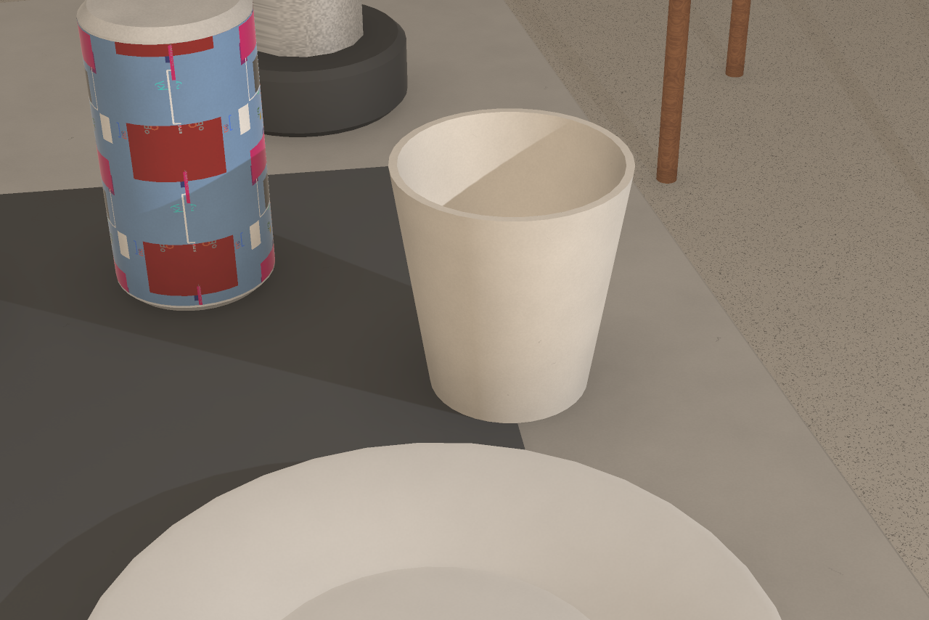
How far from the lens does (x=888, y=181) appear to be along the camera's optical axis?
2.05m

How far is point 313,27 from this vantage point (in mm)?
732

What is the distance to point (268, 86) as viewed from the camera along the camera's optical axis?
72.5cm

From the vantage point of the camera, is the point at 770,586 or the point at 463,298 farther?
the point at 463,298

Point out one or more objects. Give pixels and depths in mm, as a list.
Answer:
- can (180, 147): 564 mm

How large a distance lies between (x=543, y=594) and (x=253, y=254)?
0.21 m

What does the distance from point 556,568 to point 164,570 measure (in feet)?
0.40

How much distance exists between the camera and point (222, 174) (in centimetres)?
57.7

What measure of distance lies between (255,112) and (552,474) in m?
0.19

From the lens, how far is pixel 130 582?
44.7cm

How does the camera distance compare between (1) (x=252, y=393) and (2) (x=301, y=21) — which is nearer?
(1) (x=252, y=393)

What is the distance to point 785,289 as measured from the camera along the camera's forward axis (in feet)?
5.96

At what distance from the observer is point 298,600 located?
1.511ft

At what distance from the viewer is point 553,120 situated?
550mm

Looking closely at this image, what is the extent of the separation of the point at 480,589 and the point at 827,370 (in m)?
1.27

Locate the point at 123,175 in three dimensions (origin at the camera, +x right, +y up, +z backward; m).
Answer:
(-0.131, 0.052, -0.576)

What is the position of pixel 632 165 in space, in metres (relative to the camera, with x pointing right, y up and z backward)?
(0.058, 0.050, -0.516)

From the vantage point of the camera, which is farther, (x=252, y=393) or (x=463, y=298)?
(x=252, y=393)
